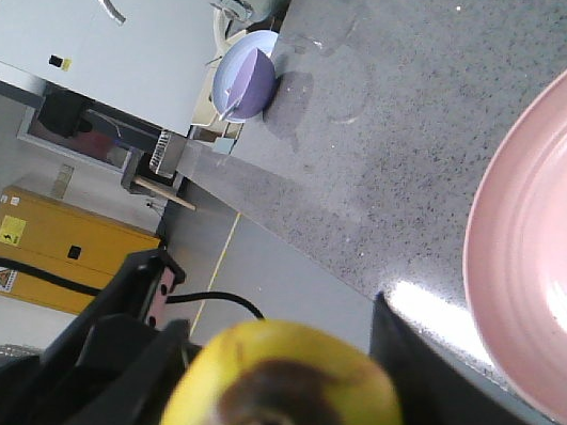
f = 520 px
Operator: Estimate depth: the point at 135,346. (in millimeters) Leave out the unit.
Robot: 175
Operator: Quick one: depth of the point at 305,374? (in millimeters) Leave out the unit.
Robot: 78
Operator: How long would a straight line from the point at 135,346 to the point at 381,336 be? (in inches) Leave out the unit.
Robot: 3.8
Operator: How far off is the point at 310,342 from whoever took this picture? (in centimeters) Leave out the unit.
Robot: 8.5
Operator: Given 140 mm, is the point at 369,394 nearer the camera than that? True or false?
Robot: True.
